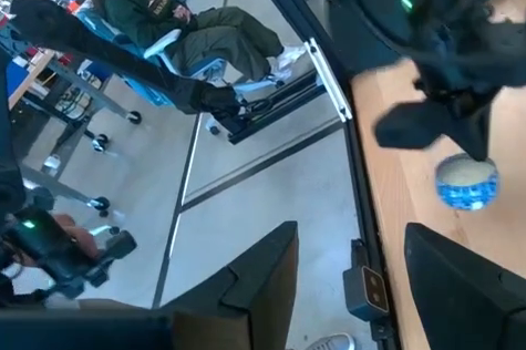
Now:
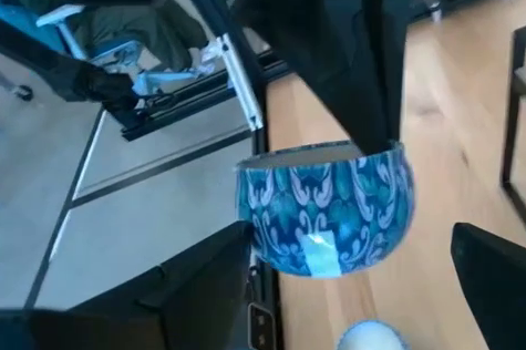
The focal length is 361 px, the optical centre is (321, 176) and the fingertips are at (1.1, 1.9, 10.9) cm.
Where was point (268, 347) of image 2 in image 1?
[382, 304]
